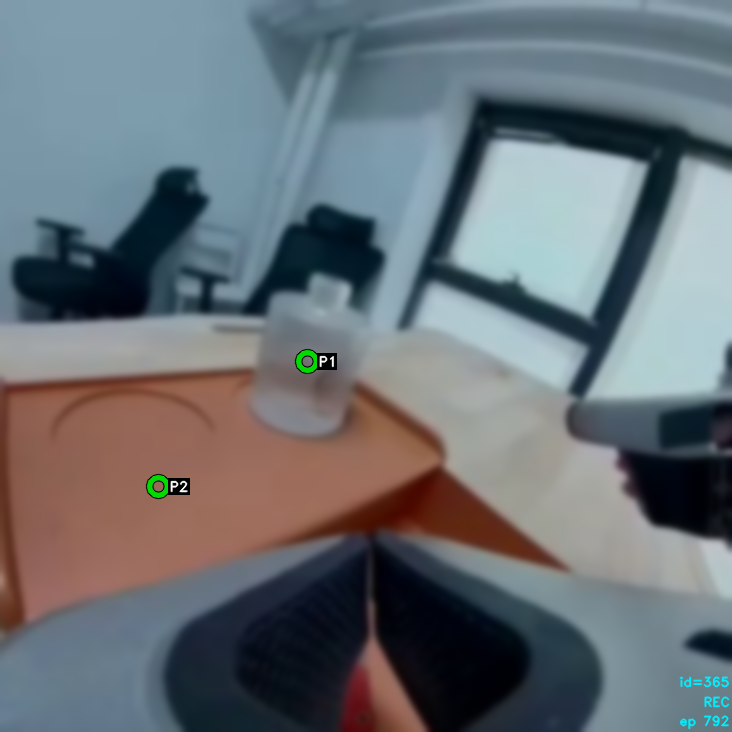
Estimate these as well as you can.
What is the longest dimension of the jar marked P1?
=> Approximately 9.3 cm
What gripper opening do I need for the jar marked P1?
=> Approximately 5.6 cm
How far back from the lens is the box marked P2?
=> Approximately 13.6 cm
